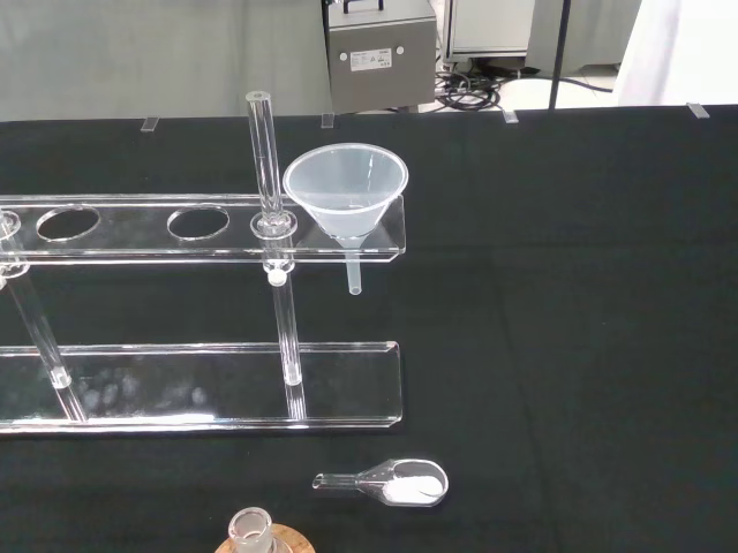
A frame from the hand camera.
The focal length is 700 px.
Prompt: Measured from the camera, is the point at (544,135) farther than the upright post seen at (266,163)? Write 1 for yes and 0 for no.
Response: 1

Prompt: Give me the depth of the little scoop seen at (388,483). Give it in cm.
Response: It's roughly 54.8cm from the lens.

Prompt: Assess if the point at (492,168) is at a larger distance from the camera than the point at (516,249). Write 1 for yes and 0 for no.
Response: 1

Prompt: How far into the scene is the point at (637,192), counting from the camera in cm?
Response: Looks like 89.0cm.

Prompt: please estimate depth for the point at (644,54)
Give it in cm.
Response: It's roughly 143.9cm from the lens.

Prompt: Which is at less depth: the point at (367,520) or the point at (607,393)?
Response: The point at (367,520).

